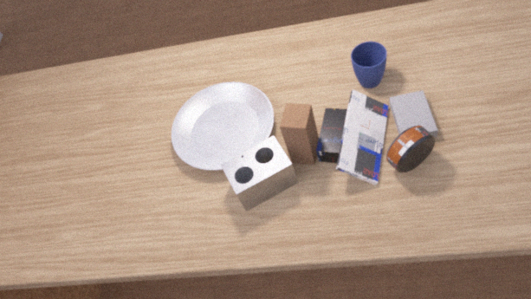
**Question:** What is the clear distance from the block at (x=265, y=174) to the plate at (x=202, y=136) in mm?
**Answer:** 11

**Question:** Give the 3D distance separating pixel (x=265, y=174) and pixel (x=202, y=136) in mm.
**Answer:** 220

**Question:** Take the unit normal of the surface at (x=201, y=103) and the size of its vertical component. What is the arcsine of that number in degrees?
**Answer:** 59

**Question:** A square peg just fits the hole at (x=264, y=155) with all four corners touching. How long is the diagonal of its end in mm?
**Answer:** 36

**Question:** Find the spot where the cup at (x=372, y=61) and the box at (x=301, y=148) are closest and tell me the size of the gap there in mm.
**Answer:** 143

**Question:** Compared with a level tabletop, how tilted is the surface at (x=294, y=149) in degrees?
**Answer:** 90

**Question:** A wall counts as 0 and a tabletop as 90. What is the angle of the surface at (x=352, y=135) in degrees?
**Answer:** 56

